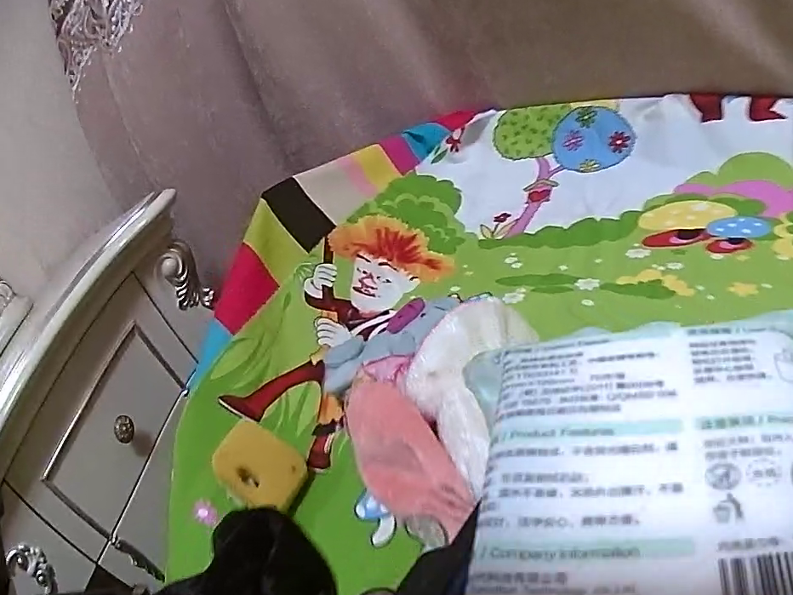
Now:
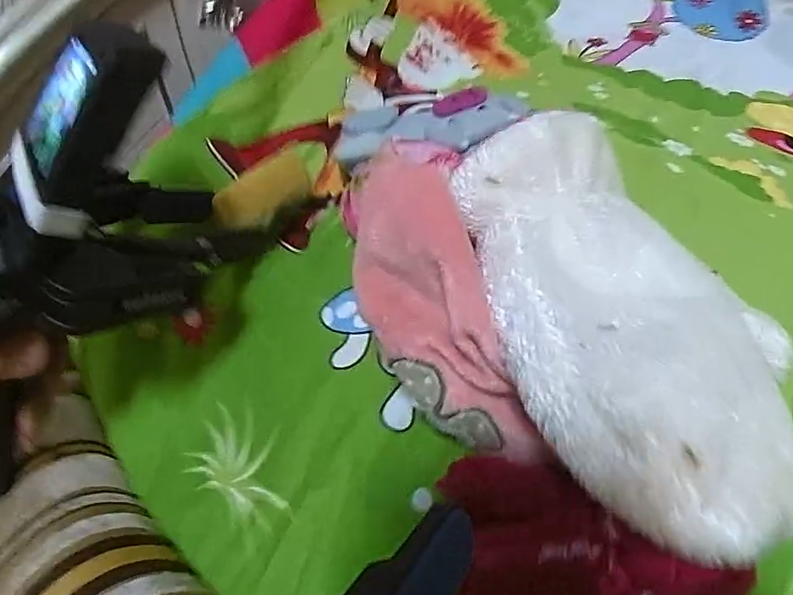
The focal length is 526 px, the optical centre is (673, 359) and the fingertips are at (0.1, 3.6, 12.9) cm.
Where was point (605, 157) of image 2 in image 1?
[514, 325]
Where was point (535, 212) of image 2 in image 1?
[469, 387]
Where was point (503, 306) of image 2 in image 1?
[463, 461]
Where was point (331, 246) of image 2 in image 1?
[347, 457]
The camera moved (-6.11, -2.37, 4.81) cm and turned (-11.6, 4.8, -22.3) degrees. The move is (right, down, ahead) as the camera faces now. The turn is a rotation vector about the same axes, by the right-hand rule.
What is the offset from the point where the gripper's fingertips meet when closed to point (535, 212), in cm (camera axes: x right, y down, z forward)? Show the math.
Match in image 1: (469, 387)
Lens distortion: too large to triangulate
Estimated depth ≈ 19.9 cm
Right of the camera ≈ -5.5 cm
Down from the camera ≈ -5.9 cm
Offset = (right, down, depth) - fingertips = (-5.5, -5.9, 19.9) - (0.1, 3.6, 12.9) = (-5.6, -9.5, 7.0) cm
Between the fingers? no
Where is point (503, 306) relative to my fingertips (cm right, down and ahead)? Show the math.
Match in image 1: (463, 461)
Lens distortion: too large to triangulate
Estimated depth ≈ 17.3 cm
Right of the camera ≈ -5.8 cm
Down from the camera ≈ -1.8 cm
Offset = (right, down, depth) - fingertips = (-5.8, -1.8, 17.3) - (0.1, 3.6, 12.9) = (-5.9, -5.4, 4.4) cm
Between the fingers? no
